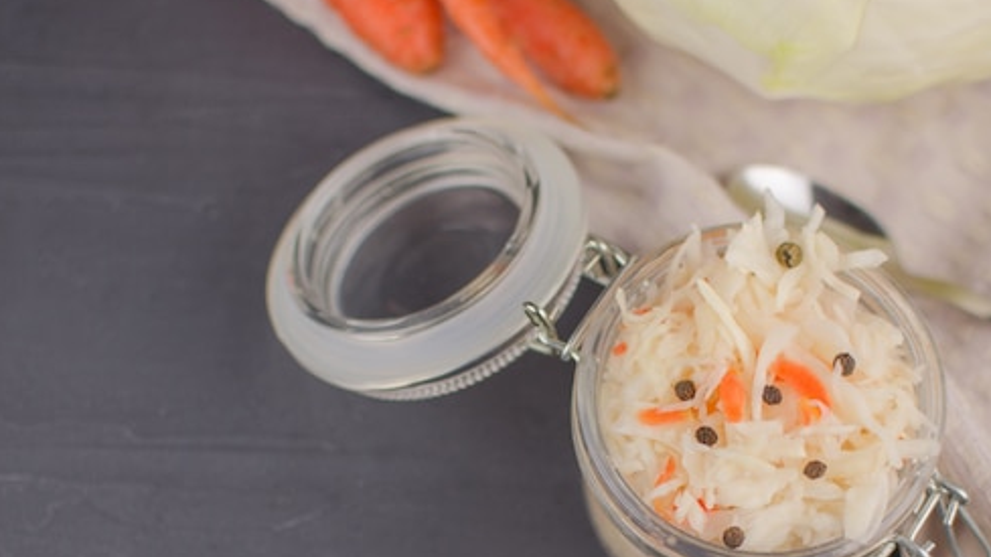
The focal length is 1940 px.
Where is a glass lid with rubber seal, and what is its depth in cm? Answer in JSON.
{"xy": [430, 258], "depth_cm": 54.8}
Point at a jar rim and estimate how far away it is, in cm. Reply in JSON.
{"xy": [718, 553], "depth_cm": 44.5}
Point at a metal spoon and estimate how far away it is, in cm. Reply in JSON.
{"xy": [955, 294], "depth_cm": 51.5}
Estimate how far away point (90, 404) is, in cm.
54.9
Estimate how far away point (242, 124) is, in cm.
57.9
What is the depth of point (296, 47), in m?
0.587
